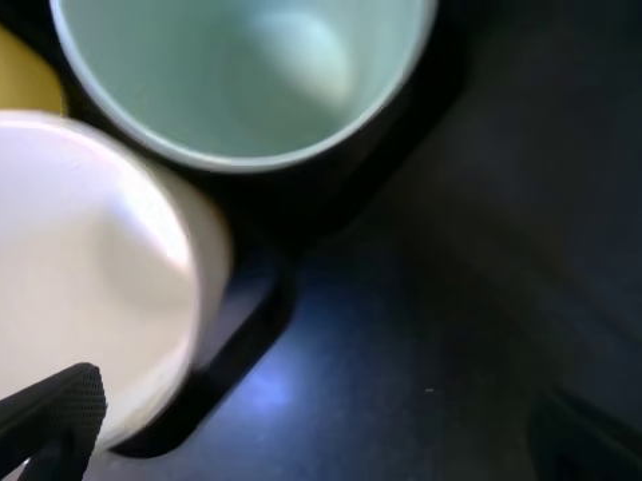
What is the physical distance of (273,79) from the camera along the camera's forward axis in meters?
0.16

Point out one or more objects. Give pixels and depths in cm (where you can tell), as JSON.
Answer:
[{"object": "cream cup", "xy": [23, 267]}, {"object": "pale green cup", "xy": [250, 67], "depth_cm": 16.1}]

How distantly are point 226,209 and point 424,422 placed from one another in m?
0.12

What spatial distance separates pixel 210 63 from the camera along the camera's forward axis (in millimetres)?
154

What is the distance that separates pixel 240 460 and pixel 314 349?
0.187 feet

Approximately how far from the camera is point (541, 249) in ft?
0.56

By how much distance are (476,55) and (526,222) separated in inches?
2.59

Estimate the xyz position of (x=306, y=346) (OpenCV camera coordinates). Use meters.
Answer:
(-0.006, 0.042, 0.175)

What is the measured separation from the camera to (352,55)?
15.7 cm

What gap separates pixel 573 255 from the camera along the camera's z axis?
0.17 metres

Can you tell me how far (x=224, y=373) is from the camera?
0.576ft

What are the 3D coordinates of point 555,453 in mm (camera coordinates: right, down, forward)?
(47, 43, 88)

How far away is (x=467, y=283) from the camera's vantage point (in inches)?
6.79

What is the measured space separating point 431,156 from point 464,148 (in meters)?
0.01

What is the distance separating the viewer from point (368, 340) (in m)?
0.17
